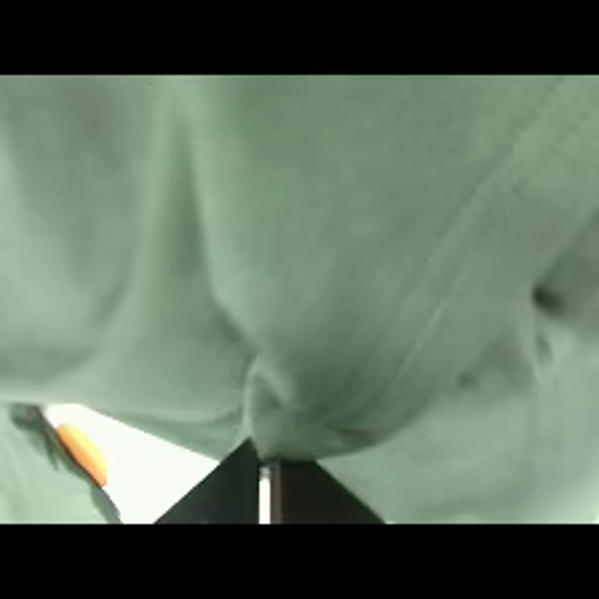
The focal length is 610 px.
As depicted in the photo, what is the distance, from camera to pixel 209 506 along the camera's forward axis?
0.139 m

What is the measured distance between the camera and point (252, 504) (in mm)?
151
